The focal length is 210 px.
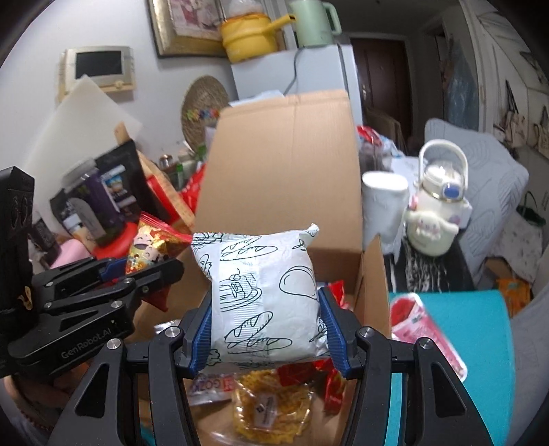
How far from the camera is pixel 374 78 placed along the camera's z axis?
7.754 feet

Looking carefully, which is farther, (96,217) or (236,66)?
(236,66)

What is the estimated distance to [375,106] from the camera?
2.679 meters

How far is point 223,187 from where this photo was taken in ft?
0.961

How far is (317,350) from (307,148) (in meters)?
0.245

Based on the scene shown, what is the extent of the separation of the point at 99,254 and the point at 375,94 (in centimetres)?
378.1

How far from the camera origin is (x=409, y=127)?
8.589ft

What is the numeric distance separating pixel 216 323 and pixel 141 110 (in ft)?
2.110

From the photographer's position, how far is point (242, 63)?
0.663 m

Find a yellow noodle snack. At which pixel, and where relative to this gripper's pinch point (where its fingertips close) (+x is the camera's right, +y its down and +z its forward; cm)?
(271, 404), offset (0.0, 13.2, 3.1)

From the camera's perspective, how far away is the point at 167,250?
14.6 cm

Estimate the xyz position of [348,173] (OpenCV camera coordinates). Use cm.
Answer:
(9.6, -7.4, 24.0)

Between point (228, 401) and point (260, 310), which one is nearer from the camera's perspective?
point (260, 310)

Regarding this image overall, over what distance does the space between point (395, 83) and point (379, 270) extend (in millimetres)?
3708

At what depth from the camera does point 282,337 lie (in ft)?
0.282

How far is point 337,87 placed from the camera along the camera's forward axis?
0.637 metres

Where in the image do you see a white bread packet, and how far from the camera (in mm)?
[265, 295], 94 mm

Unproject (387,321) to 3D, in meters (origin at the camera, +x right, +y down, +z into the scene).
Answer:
(0.082, 0.061, 0.121)

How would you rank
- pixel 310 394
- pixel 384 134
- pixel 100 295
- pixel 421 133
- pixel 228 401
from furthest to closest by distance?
pixel 421 133 > pixel 384 134 > pixel 228 401 > pixel 310 394 > pixel 100 295
